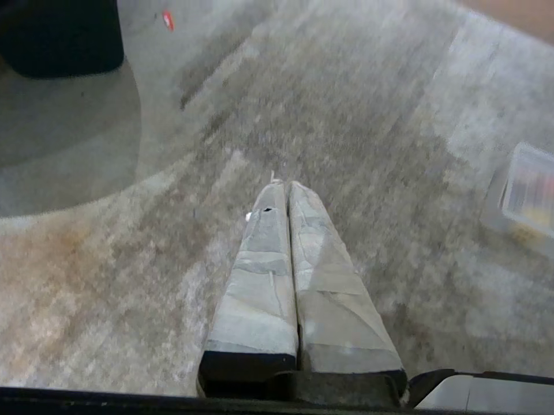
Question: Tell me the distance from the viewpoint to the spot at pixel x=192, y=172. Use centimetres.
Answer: Close to 75.5 centimetres.

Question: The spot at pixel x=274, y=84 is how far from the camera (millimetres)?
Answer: It's 867 millimetres away.

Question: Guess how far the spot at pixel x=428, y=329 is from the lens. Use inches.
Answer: Approximately 26.8 inches.

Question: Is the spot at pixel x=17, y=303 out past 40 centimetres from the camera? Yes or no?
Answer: yes

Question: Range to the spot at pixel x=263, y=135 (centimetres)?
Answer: Maybe 80.7 centimetres.

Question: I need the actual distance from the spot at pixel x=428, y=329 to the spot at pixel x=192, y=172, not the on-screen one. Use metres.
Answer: About 0.535 metres, straight-line.

